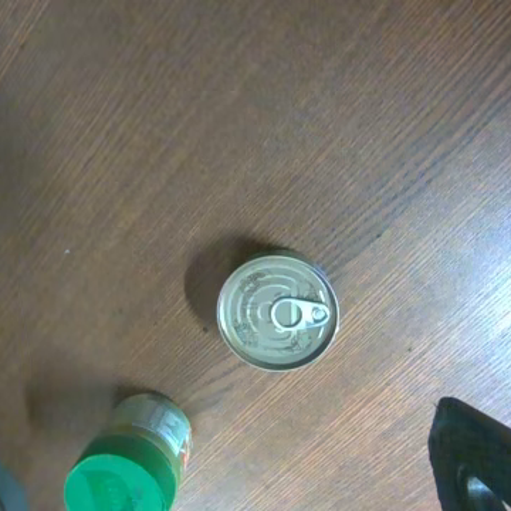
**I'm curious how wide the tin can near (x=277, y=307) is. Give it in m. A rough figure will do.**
0.07

